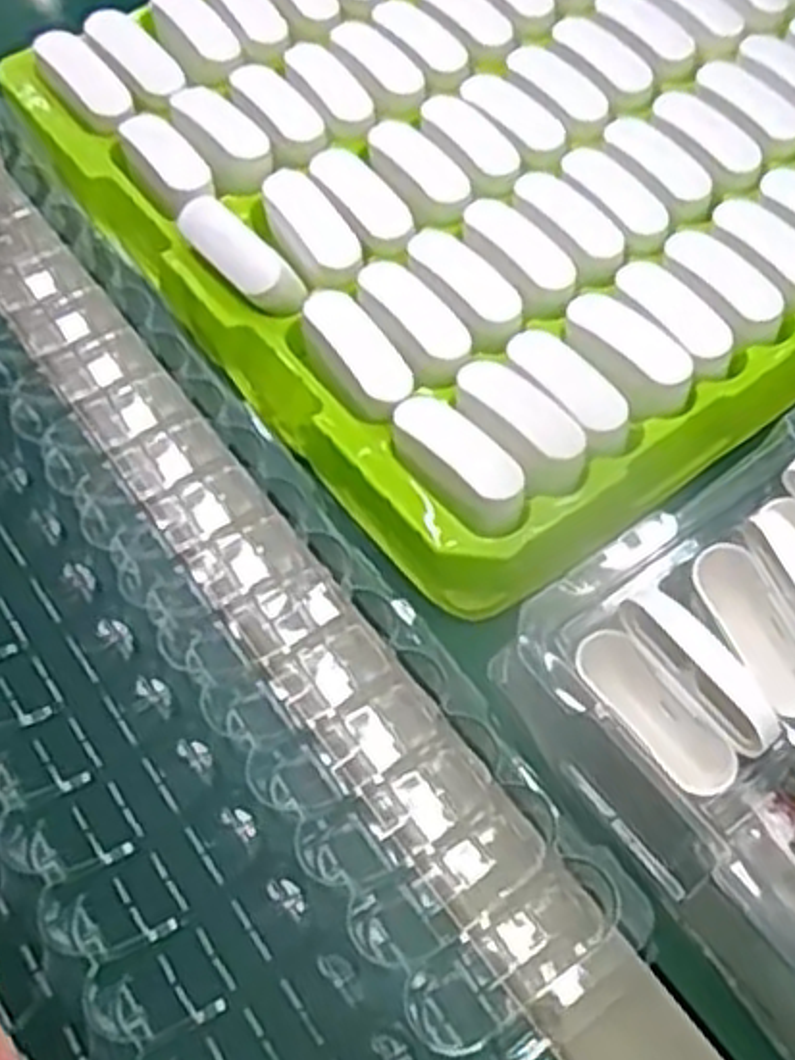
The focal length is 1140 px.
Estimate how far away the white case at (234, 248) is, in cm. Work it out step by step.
Opposite edges: (184, 204), (298, 311)
Real size ≈ 6.9 cm
Apparent size = √((298 − 184)² + (311 − 204)²) = 156 px
Distance = focal length × real size ÷ apparent size = 1140 × 6.9 ÷ 156 = 50.4 cm
